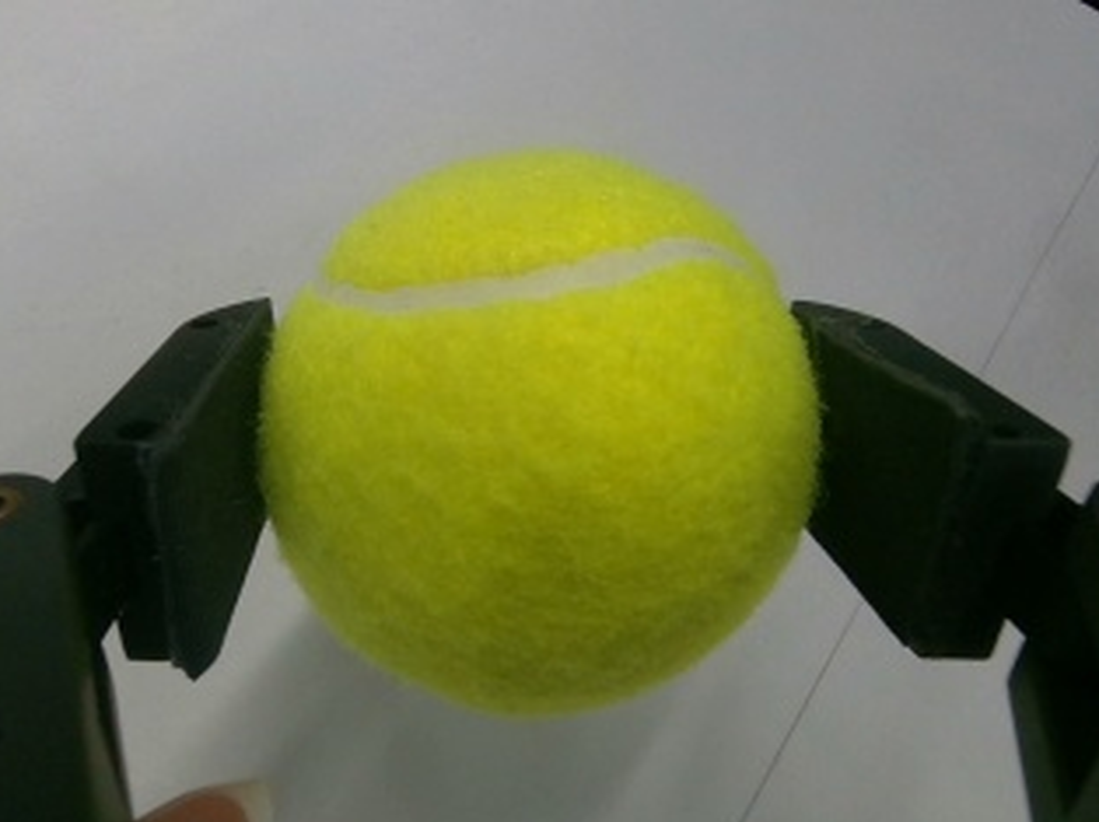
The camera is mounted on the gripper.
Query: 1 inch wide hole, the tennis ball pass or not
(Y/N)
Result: N
